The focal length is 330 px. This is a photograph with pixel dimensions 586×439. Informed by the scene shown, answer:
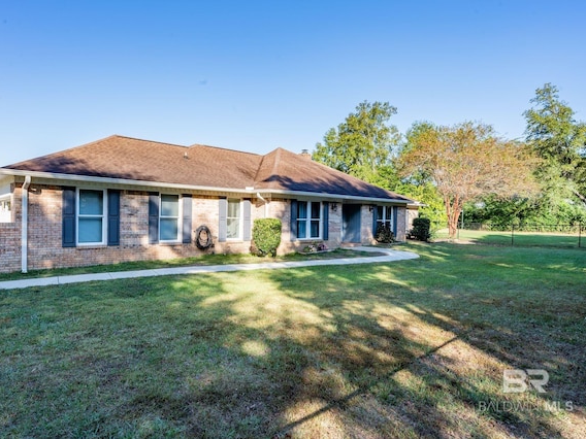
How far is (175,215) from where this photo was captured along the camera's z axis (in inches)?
466

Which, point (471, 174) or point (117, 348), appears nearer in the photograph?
point (117, 348)

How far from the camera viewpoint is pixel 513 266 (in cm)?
1154

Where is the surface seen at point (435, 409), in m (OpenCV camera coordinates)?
(1.20, 1.60, 2.87)

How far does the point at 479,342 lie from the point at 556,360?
2.55 ft

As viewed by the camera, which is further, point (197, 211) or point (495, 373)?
point (197, 211)

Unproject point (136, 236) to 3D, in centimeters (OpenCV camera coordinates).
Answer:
(-518, 56, 1084)

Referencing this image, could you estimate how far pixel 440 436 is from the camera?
8.26ft

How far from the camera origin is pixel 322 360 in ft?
12.3

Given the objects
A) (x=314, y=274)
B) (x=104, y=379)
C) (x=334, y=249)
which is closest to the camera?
(x=104, y=379)

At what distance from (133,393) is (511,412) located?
128 inches

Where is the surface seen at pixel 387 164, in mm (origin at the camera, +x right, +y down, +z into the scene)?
(10782, -6338, 38958)

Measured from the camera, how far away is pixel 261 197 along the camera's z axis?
13448 millimetres

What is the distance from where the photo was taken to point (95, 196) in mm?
10134

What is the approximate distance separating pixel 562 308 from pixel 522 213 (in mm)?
38411

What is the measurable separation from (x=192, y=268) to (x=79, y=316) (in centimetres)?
477

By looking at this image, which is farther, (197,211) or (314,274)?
(197,211)

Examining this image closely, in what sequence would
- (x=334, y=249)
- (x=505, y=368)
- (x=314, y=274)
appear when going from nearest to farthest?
(x=505, y=368) → (x=314, y=274) → (x=334, y=249)

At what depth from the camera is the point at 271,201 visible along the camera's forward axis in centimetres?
1347

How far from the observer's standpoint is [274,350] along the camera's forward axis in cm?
396

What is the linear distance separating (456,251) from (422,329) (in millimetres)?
12270

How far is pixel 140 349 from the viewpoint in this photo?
12.6 ft

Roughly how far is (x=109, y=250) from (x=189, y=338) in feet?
24.8
